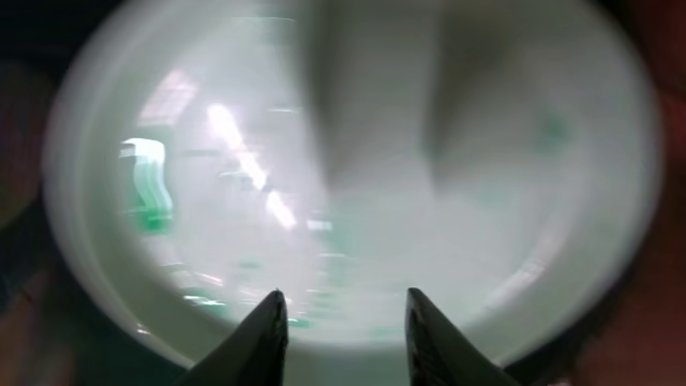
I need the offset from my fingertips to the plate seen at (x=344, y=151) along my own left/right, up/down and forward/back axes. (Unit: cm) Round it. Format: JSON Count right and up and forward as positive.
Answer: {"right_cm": 0, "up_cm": 3, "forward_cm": 5}
